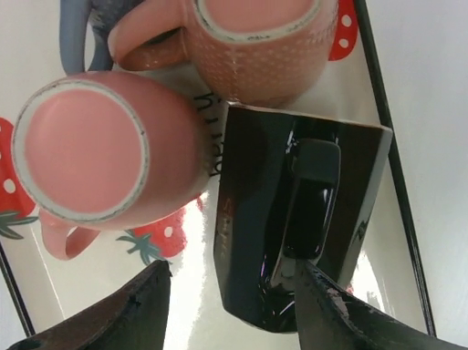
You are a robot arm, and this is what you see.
which way do i move the gripper sideways to get away from the pink mug located at [112, 157]?
Right
Looking at this photo, which direction (right or left) should the gripper shift to avoid the black mug located at [303, 161]?
Left
